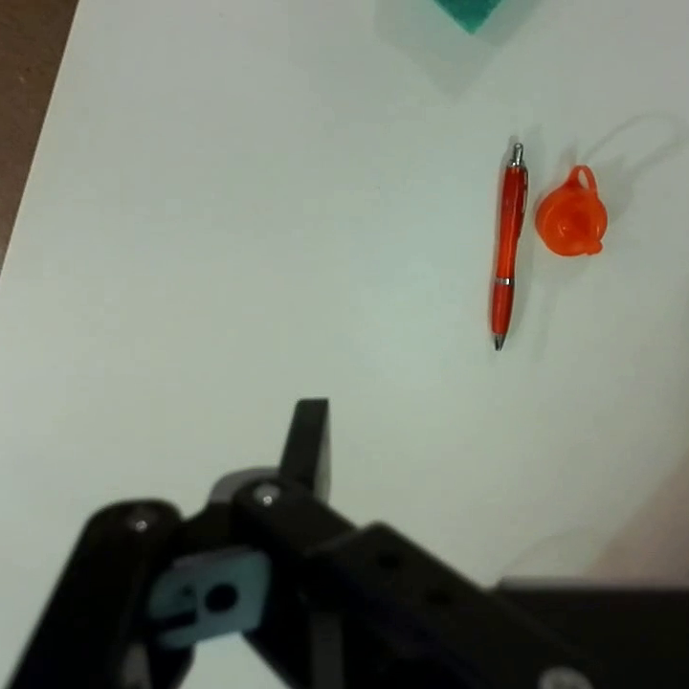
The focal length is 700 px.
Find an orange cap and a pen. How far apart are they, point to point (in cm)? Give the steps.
Orange cap: pixel (571, 219), depth ~ 42.3 cm
Pen: pixel (509, 243), depth ~ 43.2 cm
Gap across the image ~ 3.8 cm
Depth gap = 43.2 - 42.3 = 0.9 cm
Distance = sqrt(gap across the image**2 + depth gap**2) = sqrt(3.8**2 + 0.9**2) = 3.9 cm
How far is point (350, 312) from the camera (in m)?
0.455
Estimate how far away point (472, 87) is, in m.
0.392
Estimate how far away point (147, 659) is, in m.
0.091
